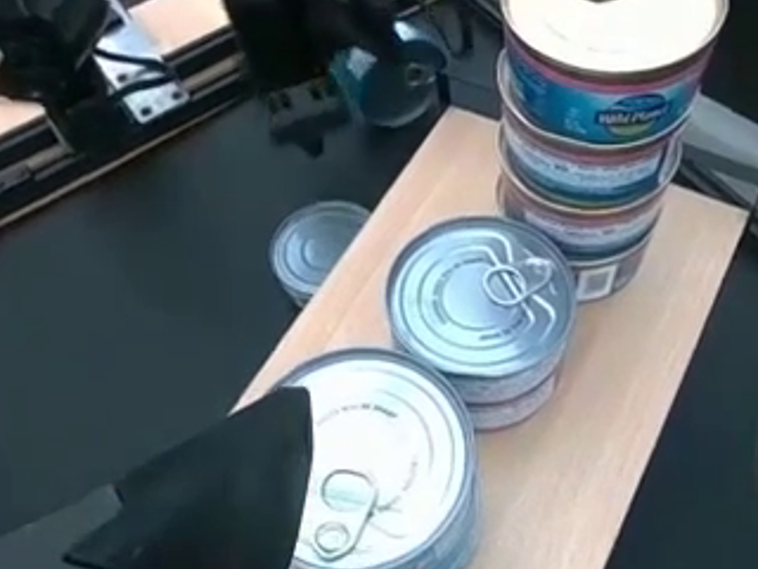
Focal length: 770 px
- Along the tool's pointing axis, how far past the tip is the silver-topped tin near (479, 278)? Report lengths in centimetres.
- about 23.5 centimetres
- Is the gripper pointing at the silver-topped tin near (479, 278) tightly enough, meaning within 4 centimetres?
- no
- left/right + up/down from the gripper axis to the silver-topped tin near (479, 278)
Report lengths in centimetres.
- left: 0.7 centimetres and down: 6.3 centimetres
